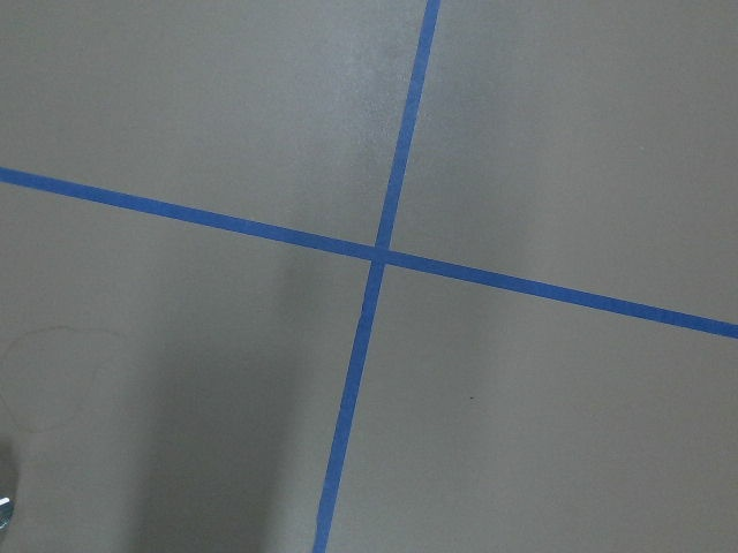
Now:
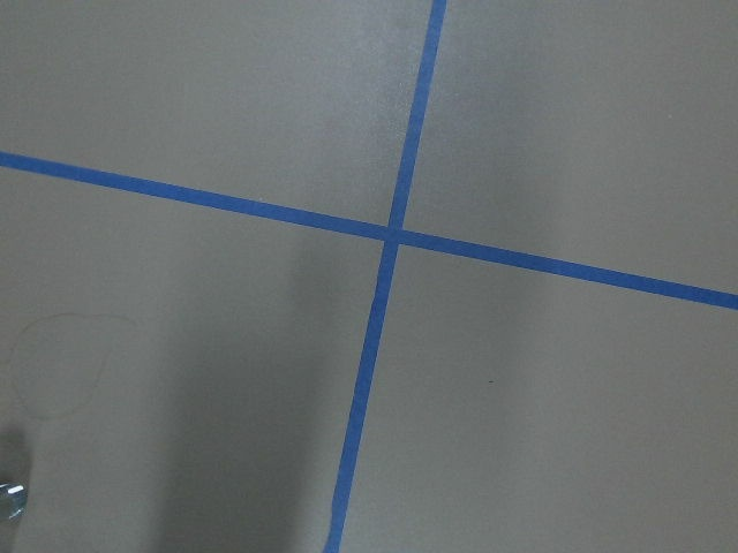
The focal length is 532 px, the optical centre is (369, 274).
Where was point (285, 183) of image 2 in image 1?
[276, 203]
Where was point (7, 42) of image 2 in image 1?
[2, 57]
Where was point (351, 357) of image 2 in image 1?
[337, 373]
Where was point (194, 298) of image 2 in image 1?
[184, 314]
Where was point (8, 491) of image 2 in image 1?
out of view
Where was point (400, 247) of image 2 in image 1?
[386, 266]
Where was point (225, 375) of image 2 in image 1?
[214, 389]
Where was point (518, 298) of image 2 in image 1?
[497, 318]
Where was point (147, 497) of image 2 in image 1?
[134, 509]
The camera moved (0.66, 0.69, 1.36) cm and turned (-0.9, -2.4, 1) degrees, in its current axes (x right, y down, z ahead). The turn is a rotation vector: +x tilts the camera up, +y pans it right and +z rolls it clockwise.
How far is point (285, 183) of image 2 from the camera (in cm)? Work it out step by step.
Same point in image 1: (276, 203)
Lens distortion: small
With the camera's turn undone = (276, 203) rotated by (0.9, 2.4, -1) degrees = (297, 196)
Parallax in y = 196 − 183 = 13 px
Pixels from centre = 196 − 274 = -78 px
Depth = (focal length × move down − pixels from centre × move ahead) ÷ parallax = (532 × 0.69 − (-78) × 1.36) ÷ 13 = (367.08 − (-106.08)) ÷ 13 = 473.16 ÷ 13 = 36.4 cm
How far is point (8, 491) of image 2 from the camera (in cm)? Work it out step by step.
Same point in image 1: out of view, so can't triangulate
Depth by eye ≈ 32.8 cm
